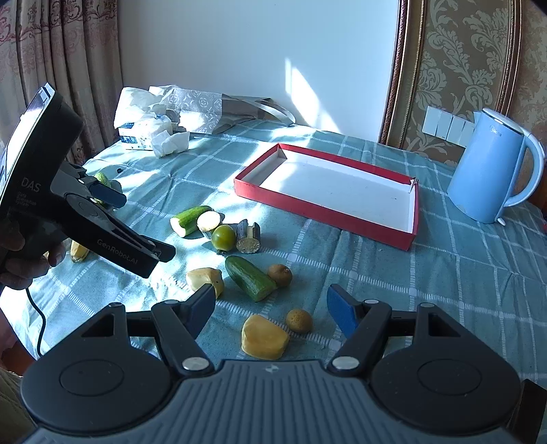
Which one, the green tomato @ 223,239 or the blue kettle, is not the leftmost of the two? -> The blue kettle
If the green tomato @ 223,239 were pushed toward the right edge of the photo, would it get horizontally farther from the blue kettle? -> No
A vertical line starts at the photo's centre and slides sideways. To cross the red-rimmed white tray @ 359,198 before reaching a side edge, which way should it slide, left or right? -> Right
